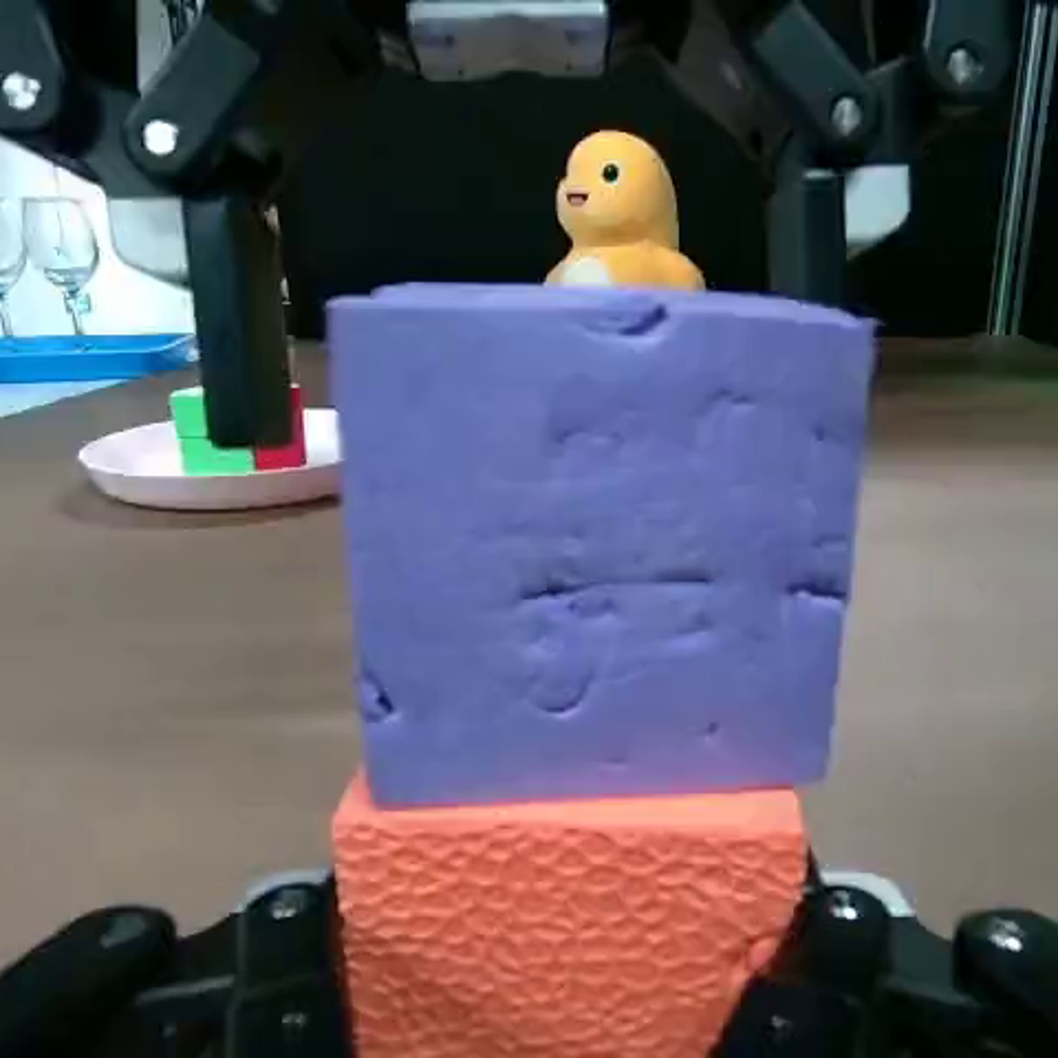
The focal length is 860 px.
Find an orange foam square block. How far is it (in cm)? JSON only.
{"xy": [569, 926], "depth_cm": 10.1}
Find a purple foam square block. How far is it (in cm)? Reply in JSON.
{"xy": [602, 541], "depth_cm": 9.2}
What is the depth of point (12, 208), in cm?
104.8
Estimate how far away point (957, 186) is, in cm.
128.8
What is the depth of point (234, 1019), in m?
0.078
